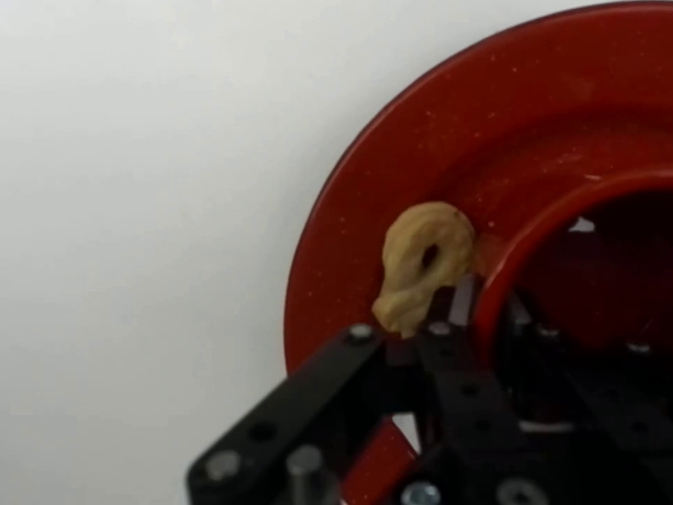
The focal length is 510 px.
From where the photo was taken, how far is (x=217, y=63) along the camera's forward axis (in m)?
0.222

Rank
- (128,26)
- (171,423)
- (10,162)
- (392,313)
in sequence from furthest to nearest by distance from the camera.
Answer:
(171,423) → (10,162) → (128,26) → (392,313)

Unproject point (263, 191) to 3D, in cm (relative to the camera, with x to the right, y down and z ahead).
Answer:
(-3.2, -2.7, 23.1)

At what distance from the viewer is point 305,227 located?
221 millimetres

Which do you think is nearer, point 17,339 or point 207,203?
point 207,203

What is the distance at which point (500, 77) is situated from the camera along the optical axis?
190mm

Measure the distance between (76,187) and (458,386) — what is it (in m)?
0.215

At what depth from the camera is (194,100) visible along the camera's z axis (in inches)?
8.97

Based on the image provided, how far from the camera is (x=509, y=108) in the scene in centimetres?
19.5

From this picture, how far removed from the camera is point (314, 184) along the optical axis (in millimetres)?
226

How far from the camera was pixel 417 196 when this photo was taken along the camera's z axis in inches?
8.34

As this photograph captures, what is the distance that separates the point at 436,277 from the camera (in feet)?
0.655

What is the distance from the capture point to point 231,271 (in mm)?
244

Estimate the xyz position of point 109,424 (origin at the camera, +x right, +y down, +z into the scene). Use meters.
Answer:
(-0.118, 0.090, 0.281)

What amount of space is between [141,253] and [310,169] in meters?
0.092

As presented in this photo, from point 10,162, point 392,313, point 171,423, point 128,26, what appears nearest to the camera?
point 392,313

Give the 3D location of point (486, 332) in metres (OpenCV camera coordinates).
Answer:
(0.038, 0.020, 0.127)

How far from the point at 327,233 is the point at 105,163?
0.354 feet

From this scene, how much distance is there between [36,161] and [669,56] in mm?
269

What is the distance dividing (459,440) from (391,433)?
1.60 inches

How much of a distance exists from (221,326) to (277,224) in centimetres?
5.9

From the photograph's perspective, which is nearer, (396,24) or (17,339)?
(396,24)

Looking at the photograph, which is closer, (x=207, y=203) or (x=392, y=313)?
(x=392, y=313)
